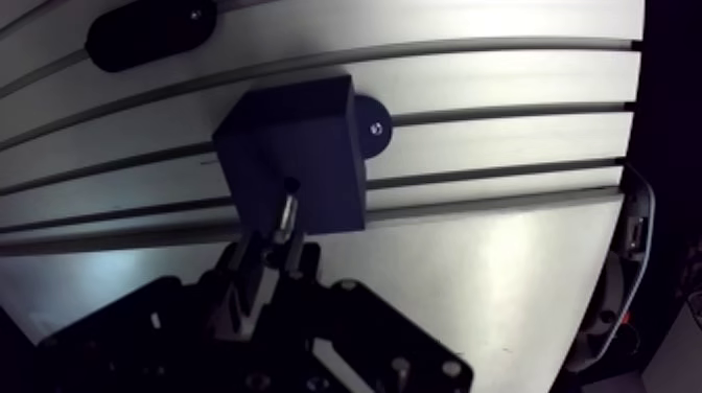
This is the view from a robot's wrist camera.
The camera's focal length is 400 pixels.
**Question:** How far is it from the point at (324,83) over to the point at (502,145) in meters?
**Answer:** I get 0.138 meters.

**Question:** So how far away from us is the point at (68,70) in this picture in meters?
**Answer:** It's roughly 0.248 meters from the lens.

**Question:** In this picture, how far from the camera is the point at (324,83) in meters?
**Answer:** About 0.247 meters from the camera.

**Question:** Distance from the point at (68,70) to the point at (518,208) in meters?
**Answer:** roughly 0.380 meters

